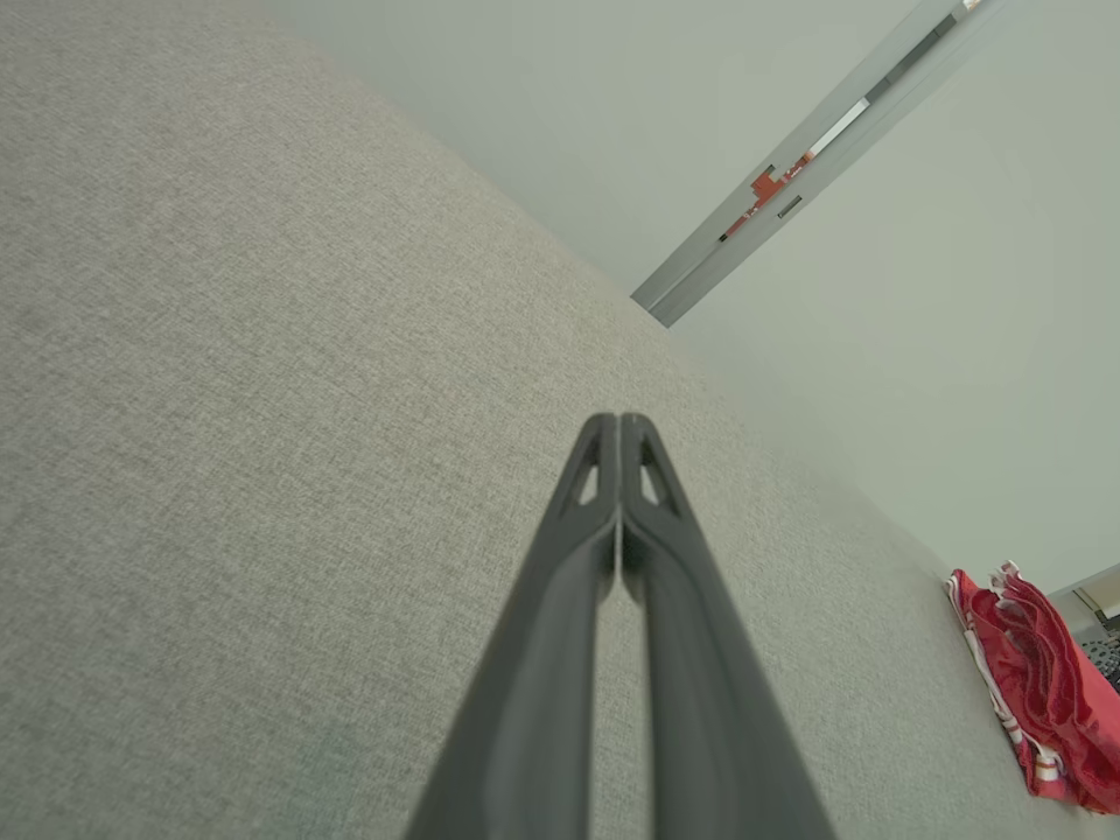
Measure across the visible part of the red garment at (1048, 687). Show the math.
Actual size ~ 8.3 cm
Opposite edges: (996, 710), (1095, 668)
Apparent size = sqrt((1095 - 996)**2 + (710 - 668)**2) = 108 px
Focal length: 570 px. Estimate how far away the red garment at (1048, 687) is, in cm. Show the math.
Distance from the camera = focal length * actual size / apparent size = 570 * 8.3 / 108 = 43.8 cm
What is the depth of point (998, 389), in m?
0.84
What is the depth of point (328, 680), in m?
0.17
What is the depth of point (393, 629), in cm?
18.8
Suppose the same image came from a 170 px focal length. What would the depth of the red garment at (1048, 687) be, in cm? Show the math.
Distance from the camera = focal length * actual size / apparent size = 170 * 8.3 / 108 = 13.1 cm
